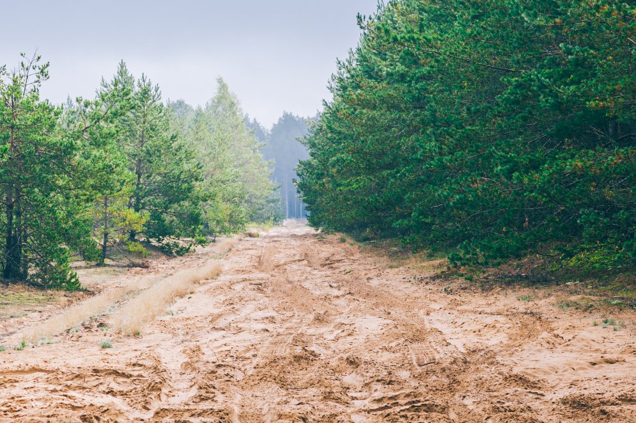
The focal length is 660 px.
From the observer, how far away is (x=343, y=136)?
121 ft

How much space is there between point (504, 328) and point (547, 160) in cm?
477

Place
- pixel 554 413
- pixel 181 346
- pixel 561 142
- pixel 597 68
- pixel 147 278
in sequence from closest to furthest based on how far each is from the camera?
1. pixel 554 413
2. pixel 181 346
3. pixel 597 68
4. pixel 561 142
5. pixel 147 278

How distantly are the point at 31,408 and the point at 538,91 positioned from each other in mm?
12718

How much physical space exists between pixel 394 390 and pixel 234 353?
3406 mm

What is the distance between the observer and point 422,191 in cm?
2279

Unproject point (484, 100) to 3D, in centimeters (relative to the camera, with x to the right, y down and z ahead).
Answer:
(484, -329, 2048)

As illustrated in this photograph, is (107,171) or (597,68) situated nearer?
(597,68)

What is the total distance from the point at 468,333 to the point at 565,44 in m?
7.48

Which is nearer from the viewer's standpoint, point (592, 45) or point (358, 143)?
point (592, 45)

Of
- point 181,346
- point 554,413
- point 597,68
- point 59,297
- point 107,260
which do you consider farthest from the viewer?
point 107,260

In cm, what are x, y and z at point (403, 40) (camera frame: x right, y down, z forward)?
(267, -553, 2191)

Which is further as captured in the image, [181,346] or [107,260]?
[107,260]

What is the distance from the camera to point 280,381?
919 cm

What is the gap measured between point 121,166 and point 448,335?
17.5 m

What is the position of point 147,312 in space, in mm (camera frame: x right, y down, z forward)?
(-4010, 2366, 14916)

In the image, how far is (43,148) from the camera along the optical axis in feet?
75.6

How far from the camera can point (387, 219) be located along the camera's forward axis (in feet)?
109

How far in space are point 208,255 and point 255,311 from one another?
21.4 m

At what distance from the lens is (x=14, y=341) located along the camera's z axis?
43.8ft

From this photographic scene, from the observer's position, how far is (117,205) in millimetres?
33070

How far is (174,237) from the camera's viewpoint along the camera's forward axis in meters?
38.2

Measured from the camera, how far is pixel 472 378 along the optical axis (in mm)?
8992
